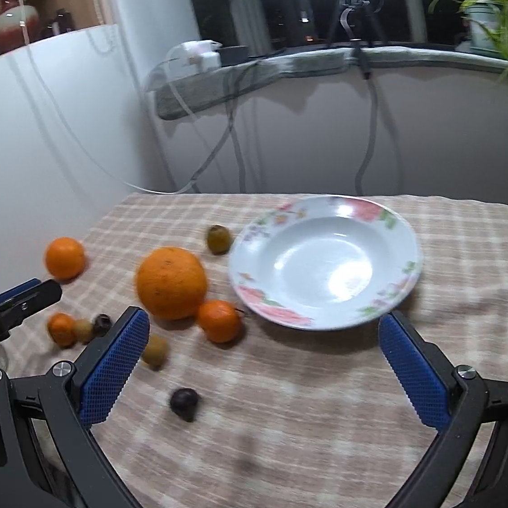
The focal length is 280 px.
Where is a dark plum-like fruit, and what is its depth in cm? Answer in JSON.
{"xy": [185, 404], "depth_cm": 16.6}
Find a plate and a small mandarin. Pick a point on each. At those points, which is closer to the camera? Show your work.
Plate: at (396, 223), depth: about 25.8 cm
Small mandarin: at (219, 321), depth: about 21.2 cm
Compare the depths: 21.2 < 25.8
Answer: small mandarin
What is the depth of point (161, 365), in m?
0.213
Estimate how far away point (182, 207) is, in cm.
44.4
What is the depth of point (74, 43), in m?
0.356
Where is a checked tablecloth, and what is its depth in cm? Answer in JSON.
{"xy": [485, 272], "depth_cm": 20.9}
